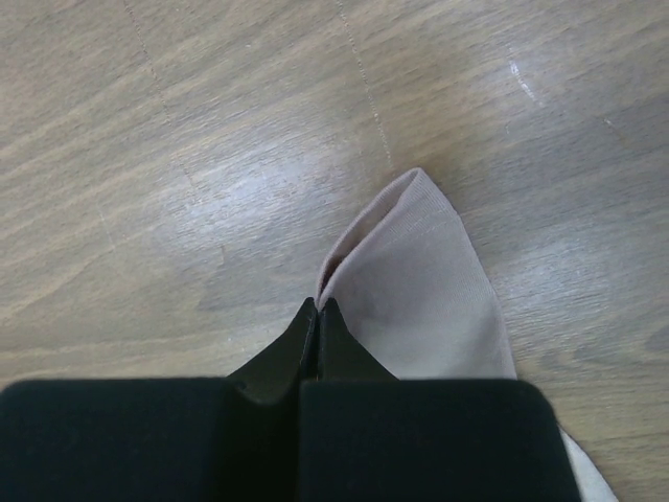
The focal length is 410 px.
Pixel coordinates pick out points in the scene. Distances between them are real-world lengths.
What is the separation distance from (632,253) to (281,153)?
0.118 m

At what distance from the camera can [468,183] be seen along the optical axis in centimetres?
13.2

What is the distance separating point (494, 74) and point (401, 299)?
77 mm

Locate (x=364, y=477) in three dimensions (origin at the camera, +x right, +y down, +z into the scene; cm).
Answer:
(0.2, 1.6, 2.9)

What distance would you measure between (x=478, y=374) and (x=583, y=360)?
3.6cm

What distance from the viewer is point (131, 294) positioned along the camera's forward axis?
0.175 meters

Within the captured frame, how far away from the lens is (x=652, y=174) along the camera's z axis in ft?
0.393

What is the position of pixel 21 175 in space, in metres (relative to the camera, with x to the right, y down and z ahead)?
(-0.131, -0.032, 0.168)

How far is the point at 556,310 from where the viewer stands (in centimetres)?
13.8

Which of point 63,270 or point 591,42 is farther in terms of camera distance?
point 63,270

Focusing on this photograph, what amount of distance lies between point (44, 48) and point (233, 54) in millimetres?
75

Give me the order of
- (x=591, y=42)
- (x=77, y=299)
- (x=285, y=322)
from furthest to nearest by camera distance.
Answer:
(x=77, y=299) → (x=285, y=322) → (x=591, y=42)

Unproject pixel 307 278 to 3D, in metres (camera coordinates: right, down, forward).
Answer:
(-0.011, 0.010, 0.155)

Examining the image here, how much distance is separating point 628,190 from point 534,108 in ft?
0.125

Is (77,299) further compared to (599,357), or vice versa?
(77,299)

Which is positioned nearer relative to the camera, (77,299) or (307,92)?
(307,92)

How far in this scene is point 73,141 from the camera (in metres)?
0.158

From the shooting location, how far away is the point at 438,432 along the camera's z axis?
31 millimetres

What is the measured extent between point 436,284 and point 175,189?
10.3cm

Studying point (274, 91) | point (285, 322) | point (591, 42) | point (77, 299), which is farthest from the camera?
point (77, 299)

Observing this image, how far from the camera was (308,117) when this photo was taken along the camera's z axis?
0.136 metres

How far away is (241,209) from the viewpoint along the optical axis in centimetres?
15.2

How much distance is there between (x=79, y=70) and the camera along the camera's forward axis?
0.486ft
